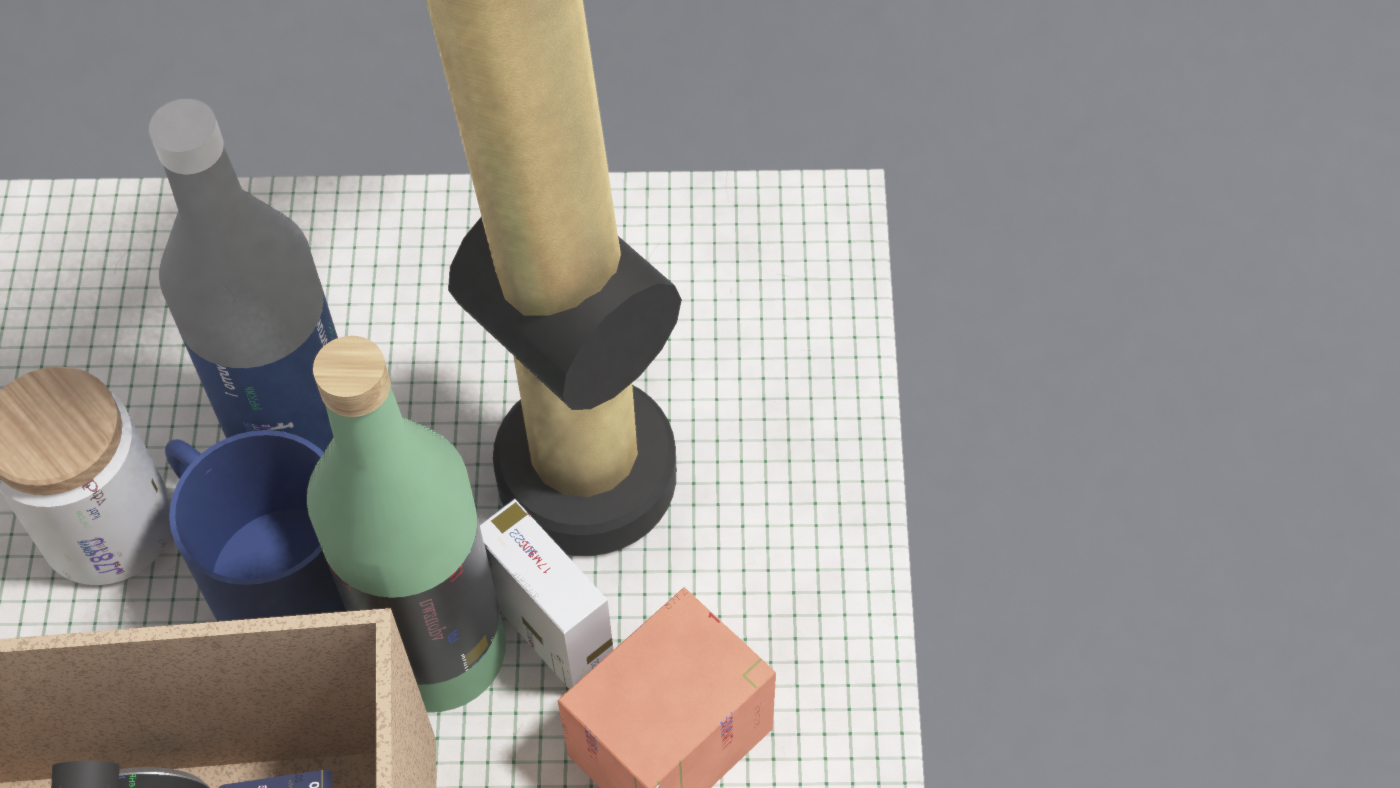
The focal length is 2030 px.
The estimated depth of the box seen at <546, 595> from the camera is 1.04 meters.
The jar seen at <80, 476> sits 1.04 meters from the camera.
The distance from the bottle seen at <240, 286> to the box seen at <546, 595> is 0.22 meters.
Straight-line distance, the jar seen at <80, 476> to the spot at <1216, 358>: 1.52 meters.
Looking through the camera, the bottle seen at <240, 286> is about 0.98 meters away.
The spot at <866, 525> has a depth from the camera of 1.15 meters.
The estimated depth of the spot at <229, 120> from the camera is 2.44 meters.
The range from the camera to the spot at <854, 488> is 1.16 meters.
